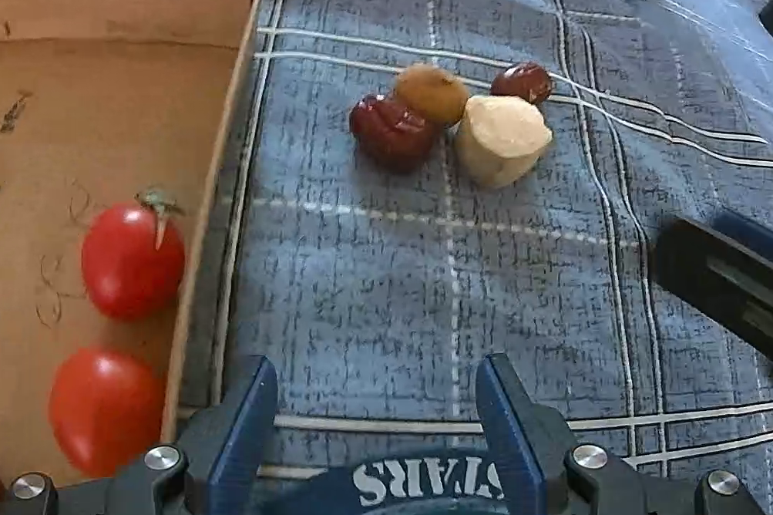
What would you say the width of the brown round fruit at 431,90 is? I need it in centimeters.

2.8 cm.

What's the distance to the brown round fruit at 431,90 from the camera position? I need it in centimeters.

16.3 cm.

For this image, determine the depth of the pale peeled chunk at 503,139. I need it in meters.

0.156 m.

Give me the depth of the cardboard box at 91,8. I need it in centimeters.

15.7 cm.

